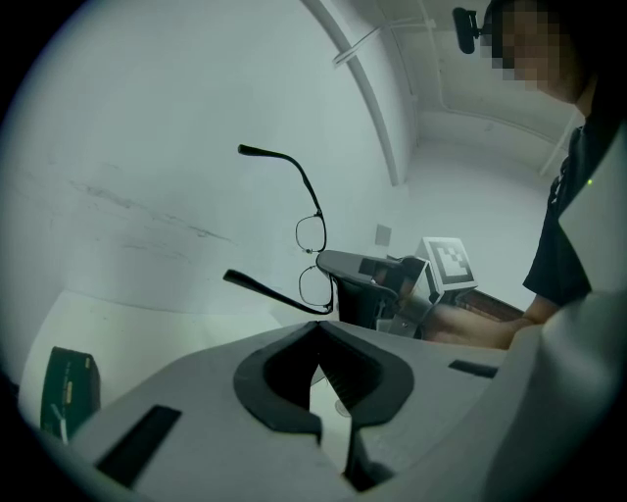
Operator: For the point at (303, 191) and the point at (412, 266), which is farther from the camera?
Robot: point at (303, 191)
Operator: For the point at (236, 245) and the point at (224, 169), which is farther from the camera?
Robot: point at (236, 245)
Operator: For the point at (433, 133) and the point at (360, 312), which is farther from the camera?
Robot: point at (433, 133)
Operator: Judging from the image, how far is the point at (224, 169) from the point at (412, 266) (centimetres)? Roughly is fine.
Robot: 49
Operator: distance camera the point at (369, 226)
Answer in centimetres. Roughly is fine.
Robot: 126
